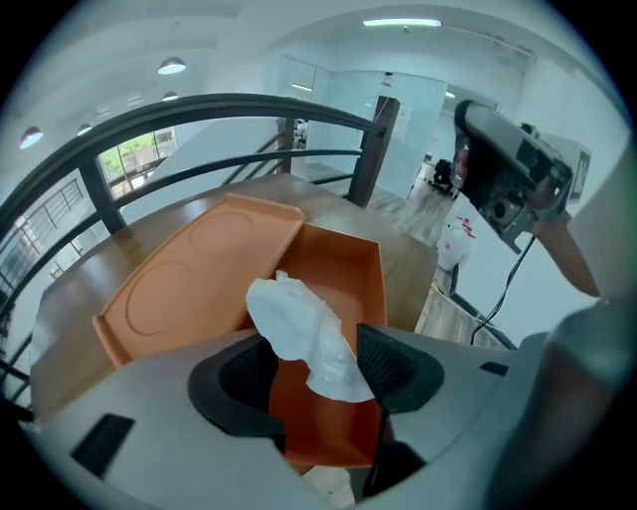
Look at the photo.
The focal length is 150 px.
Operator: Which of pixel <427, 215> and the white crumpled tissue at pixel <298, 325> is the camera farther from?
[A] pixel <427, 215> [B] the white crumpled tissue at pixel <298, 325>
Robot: A
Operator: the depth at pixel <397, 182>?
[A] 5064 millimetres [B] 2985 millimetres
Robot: B
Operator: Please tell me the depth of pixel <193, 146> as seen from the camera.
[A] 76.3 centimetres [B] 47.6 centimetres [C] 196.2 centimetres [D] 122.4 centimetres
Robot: D
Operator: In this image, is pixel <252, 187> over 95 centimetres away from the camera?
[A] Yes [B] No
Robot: B
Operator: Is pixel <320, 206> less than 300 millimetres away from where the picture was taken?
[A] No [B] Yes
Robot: A
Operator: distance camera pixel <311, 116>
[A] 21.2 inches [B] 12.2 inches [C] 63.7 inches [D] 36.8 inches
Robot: A
